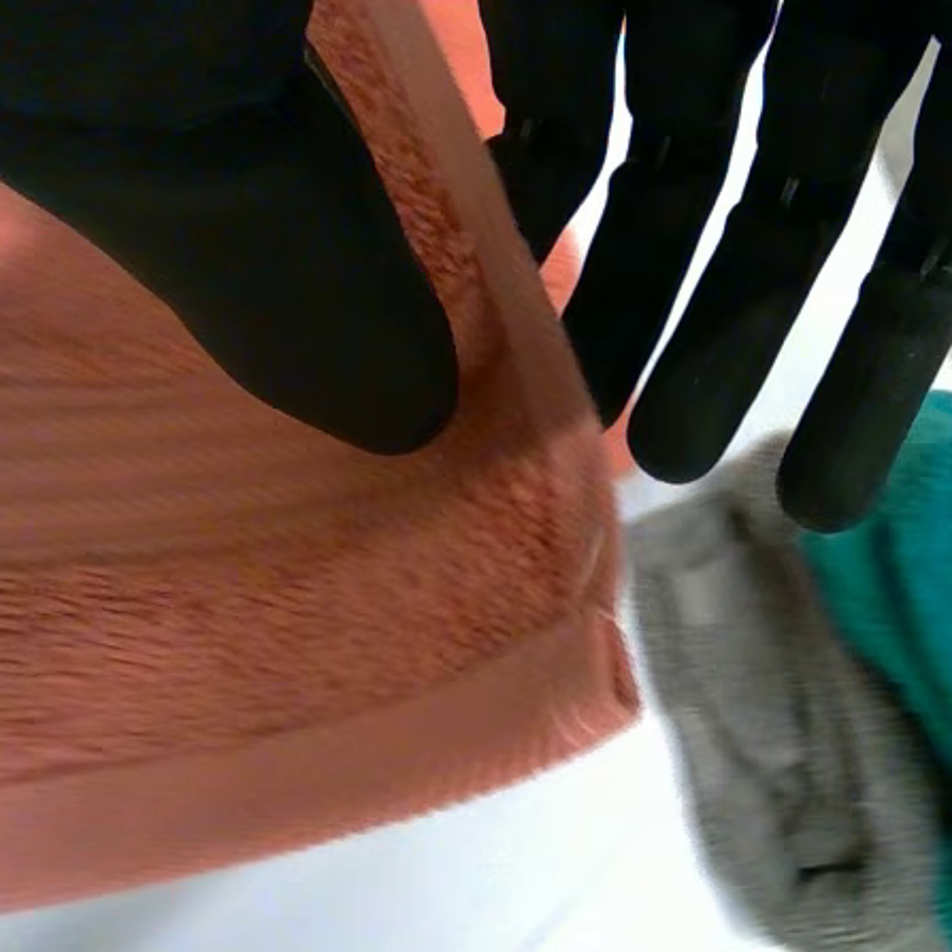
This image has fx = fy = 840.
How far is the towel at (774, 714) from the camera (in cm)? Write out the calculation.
Actual span ≈ 15.8 cm
Endpoints: (682, 504), (878, 951)
Span in the image = √((878 − 682)² + (951 − 504)²) = 488 px
Depth = focal length × actual span / span in the image = 840 × 15.8 / 488 = 27.2 cm
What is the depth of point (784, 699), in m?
0.276
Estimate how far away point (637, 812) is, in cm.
27.6
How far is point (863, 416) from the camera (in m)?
0.122
